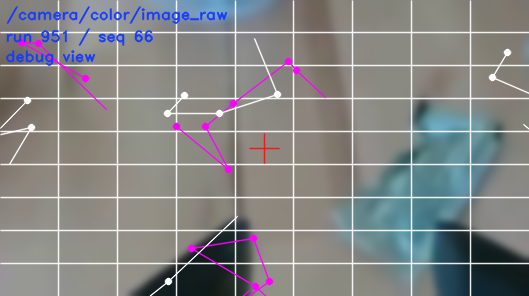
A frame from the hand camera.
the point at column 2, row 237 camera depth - 225 mm.
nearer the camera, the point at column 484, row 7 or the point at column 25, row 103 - The point at column 484, row 7.
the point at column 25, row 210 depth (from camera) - 227 mm.
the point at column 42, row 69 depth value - 260 mm.
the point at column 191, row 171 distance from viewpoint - 204 mm.
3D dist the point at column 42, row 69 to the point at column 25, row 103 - 18 mm.
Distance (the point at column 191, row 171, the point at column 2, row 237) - 87 mm.
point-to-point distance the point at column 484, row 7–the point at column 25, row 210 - 197 mm.
